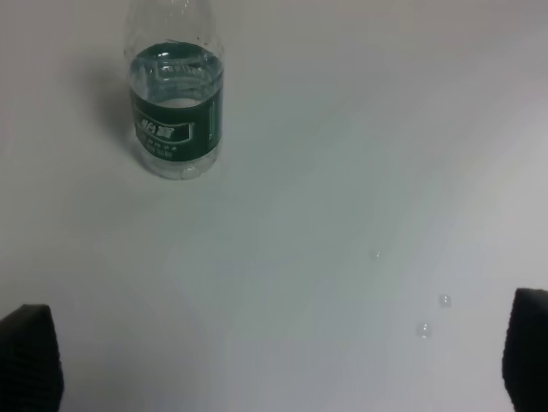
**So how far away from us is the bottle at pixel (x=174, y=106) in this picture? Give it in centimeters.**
about 34cm

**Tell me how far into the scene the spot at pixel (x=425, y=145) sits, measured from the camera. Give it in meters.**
about 0.45m

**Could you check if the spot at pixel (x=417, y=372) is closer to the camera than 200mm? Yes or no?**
no

